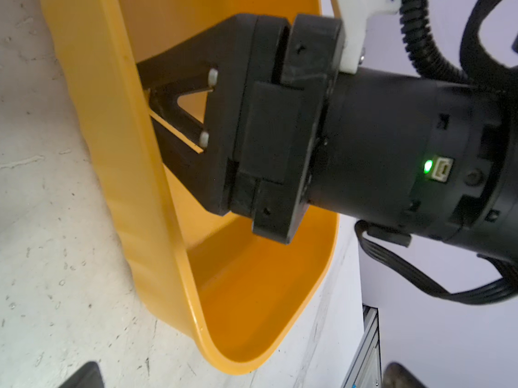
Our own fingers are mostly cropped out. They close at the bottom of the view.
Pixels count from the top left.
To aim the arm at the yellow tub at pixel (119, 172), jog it 5.3 cm to the left and 3.9 cm up.
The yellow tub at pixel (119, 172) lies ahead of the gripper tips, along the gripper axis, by 6.4 cm.
